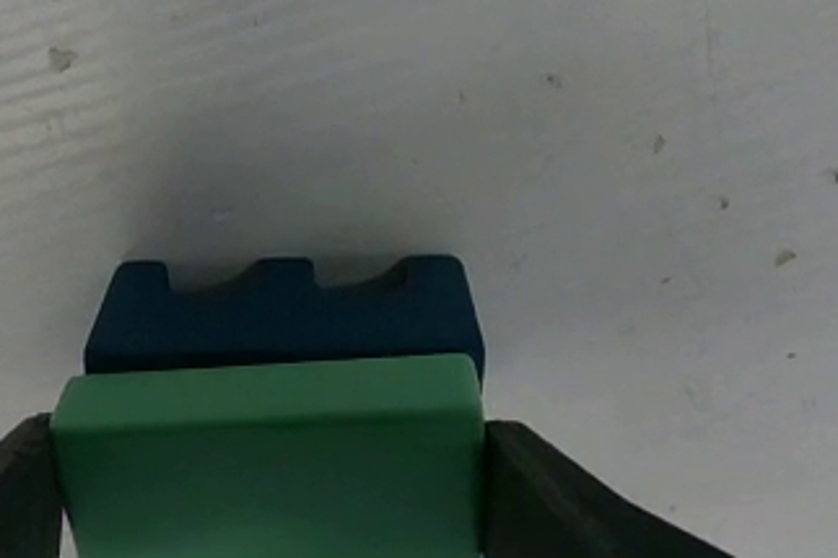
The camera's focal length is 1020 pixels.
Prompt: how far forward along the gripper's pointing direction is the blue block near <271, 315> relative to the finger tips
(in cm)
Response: Around 1.4 cm forward.

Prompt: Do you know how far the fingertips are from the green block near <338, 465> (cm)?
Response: 1.7 cm.

